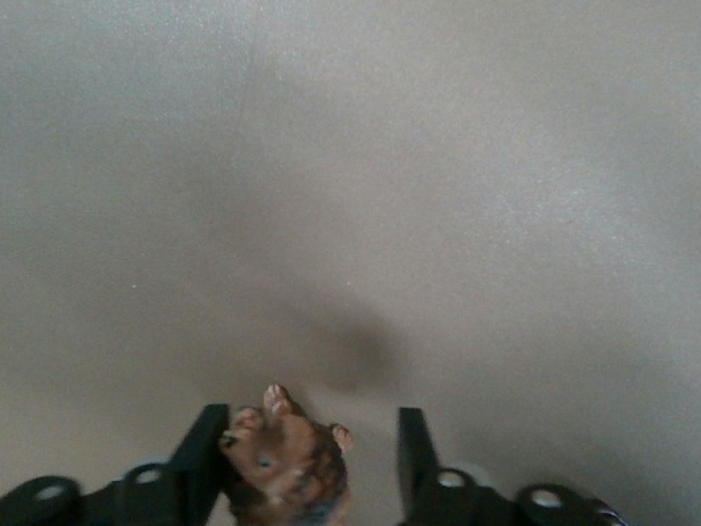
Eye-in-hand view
<question>Distance of the point at (554, 188) from the lens?</question>
<answer>Somewhere near 18 cm.</answer>
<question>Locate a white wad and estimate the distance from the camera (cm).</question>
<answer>The camera can't see the white wad from here.</answer>
<question>Locate the lion statue and estimate the distance from the camera (cm).</question>
<answer>(285, 471), 14 cm</answer>
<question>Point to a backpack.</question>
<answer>I can't see the backpack here.</answer>
